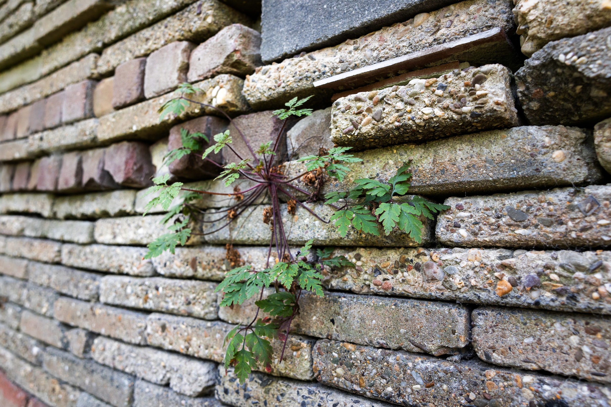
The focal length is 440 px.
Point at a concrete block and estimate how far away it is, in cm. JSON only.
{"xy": [215, 348], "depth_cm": 52.7}
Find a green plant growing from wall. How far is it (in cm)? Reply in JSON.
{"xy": [289, 264], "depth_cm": 41.7}
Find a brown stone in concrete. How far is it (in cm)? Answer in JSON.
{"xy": [129, 83], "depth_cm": 65.3}
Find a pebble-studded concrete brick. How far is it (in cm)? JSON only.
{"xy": [426, 110], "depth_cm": 37.6}
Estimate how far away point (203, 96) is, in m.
0.549
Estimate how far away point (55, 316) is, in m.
0.778
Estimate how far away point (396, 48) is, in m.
0.419
